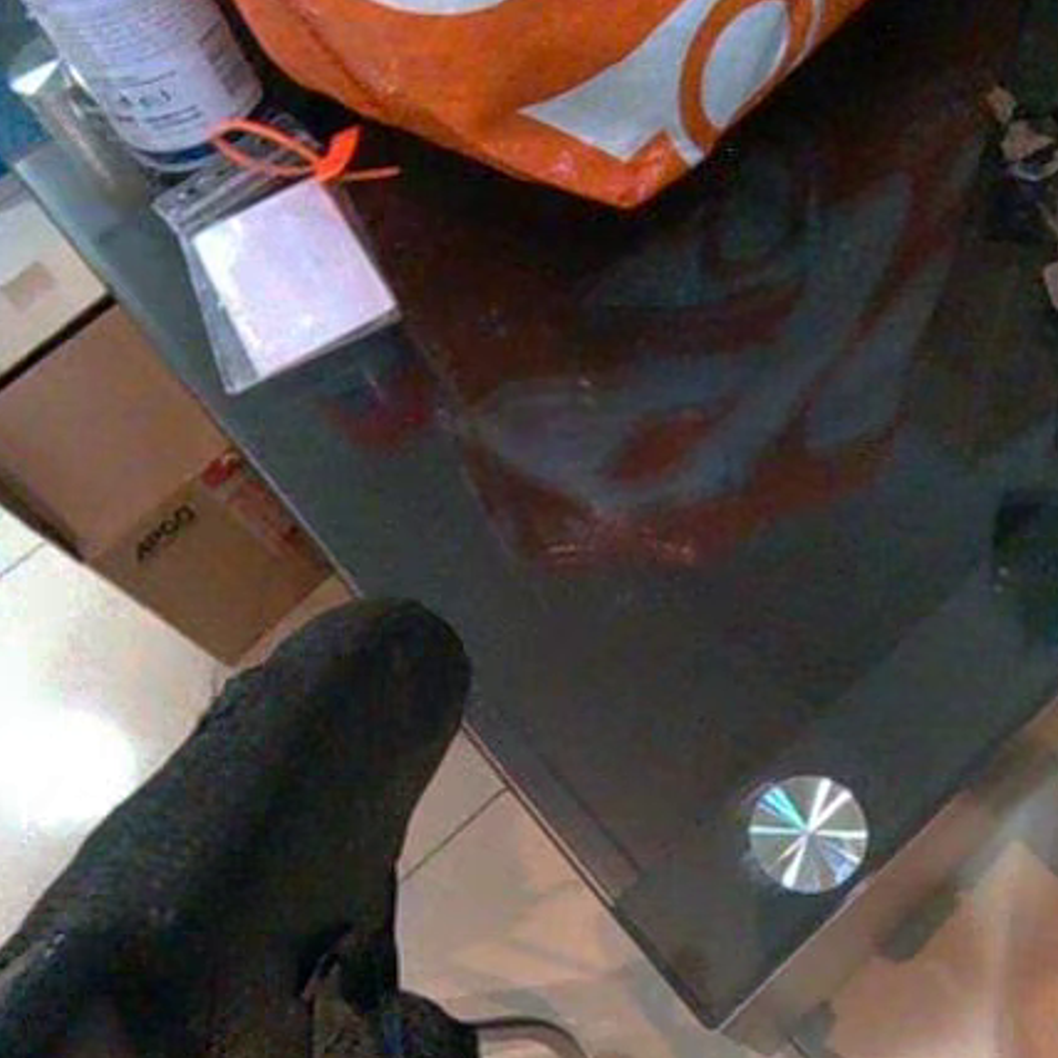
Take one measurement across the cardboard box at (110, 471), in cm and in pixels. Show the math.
Real span ~ 28.2 cm
Edges: (27, 370), (251, 641)
Span in pixels = sqrt((251 - 27)**2 + (641 - 370)**2) = 352 px
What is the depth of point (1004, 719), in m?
0.25
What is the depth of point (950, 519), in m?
0.27
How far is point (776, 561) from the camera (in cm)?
27.4
